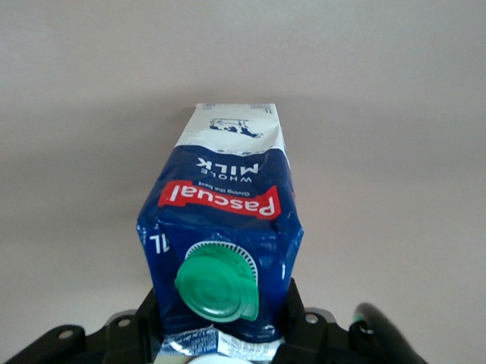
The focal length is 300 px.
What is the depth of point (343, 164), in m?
0.380
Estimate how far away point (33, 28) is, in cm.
30.8
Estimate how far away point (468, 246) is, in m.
0.439
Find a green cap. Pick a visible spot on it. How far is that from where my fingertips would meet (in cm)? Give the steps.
Where the fingertips would meet: at (225, 290), depth ≈ 16.4 cm
Green cap: at (215, 280), depth ≈ 11.4 cm
Forward = object depth - fingertip depth = 11.4 - 16.4 = -5.0 cm
Right of the fingertips ≈ -0.1 cm
Down from the fingertips ≈ -2.2 cm
Distance = √(forward² + right² + down²) = √((-5.0)² + (-0.1)² + (-2.2)²) = 5.5 cm
